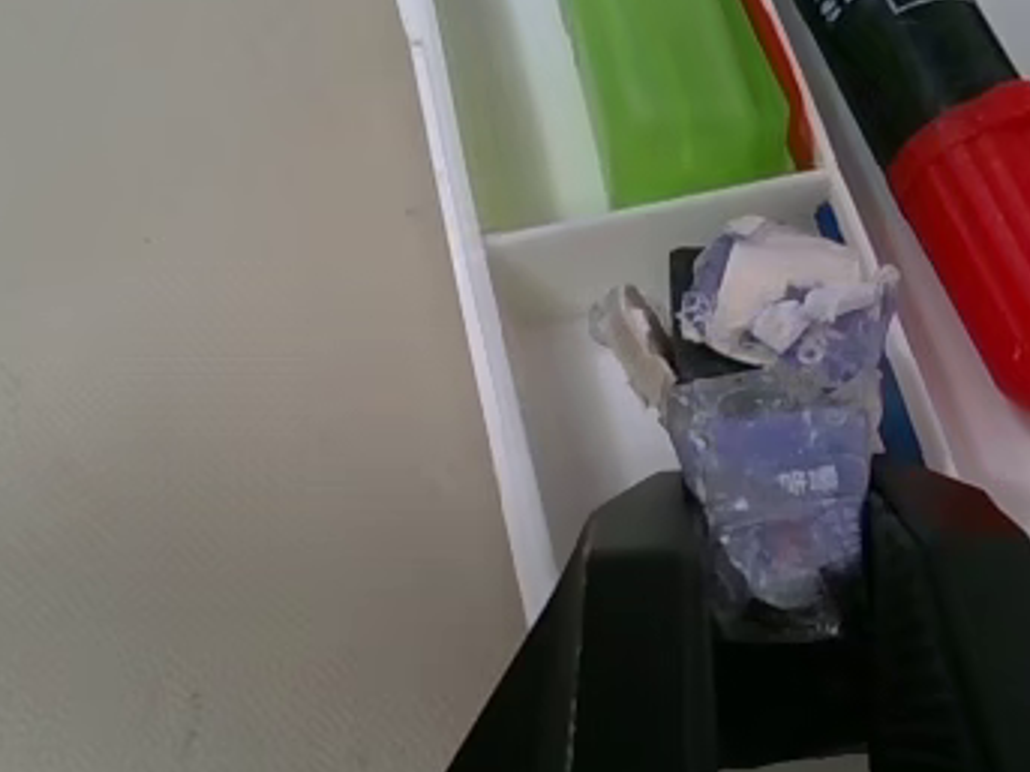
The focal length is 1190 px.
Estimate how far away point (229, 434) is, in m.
0.125
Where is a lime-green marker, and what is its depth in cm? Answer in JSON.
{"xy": [683, 91], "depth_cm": 11.6}
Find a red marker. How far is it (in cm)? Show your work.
Position in the image: (989, 196)
Edge pixels: (834, 71), (970, 1)
Size in the image = √((970 − 834)² + (71 − 1)²) = 153 px
Physical size ≈ 1.6 cm
Distance = focal length × physical size / size in the image = 1190 × 1.6 / 153 = 12.4 cm
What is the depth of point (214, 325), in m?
0.131
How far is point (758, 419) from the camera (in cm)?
8.8
